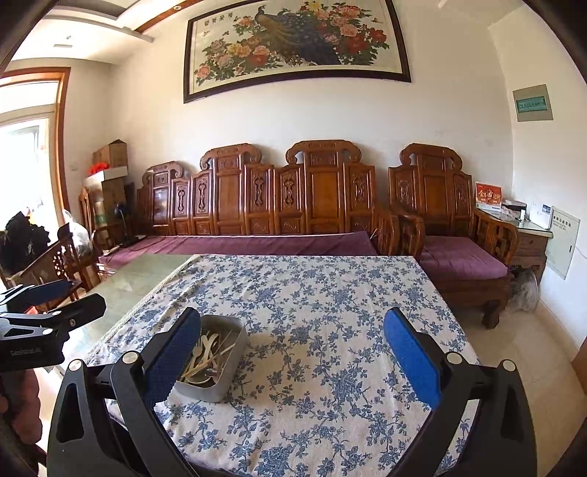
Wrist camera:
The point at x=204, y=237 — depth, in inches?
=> around 65.0 inches
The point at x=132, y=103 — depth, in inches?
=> around 60.5 inches
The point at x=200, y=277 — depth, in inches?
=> around 32.3 inches
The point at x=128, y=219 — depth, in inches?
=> around 67.1 inches
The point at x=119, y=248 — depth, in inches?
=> around 59.5 inches
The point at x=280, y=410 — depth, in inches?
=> around 12.8 inches
